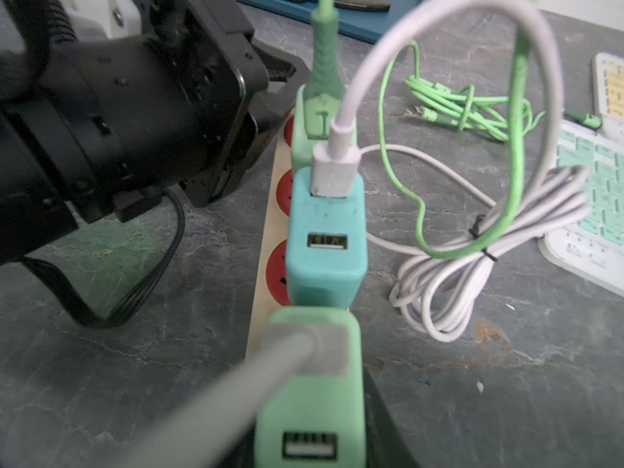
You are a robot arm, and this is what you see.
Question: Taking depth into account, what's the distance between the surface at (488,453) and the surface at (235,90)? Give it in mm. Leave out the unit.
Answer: 193

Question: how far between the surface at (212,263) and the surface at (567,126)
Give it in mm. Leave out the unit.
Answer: 325

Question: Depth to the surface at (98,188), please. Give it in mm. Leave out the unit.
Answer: 91

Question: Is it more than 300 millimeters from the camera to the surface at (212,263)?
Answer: no

